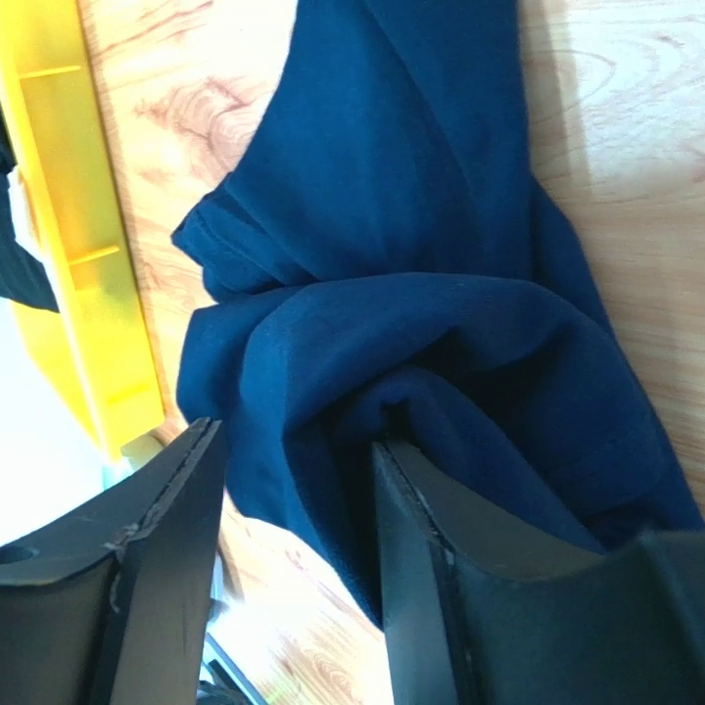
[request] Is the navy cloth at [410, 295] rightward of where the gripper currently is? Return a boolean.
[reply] true
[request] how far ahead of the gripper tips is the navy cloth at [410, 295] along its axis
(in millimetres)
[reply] ~16 millimetres
